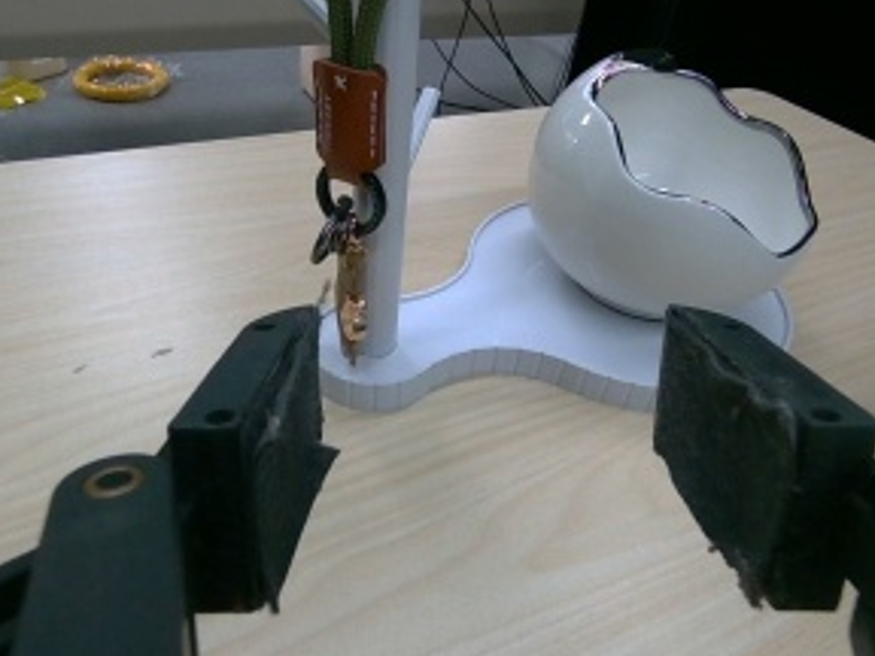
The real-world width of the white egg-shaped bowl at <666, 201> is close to 12.5 cm.
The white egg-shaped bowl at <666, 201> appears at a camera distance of 25.5 cm.
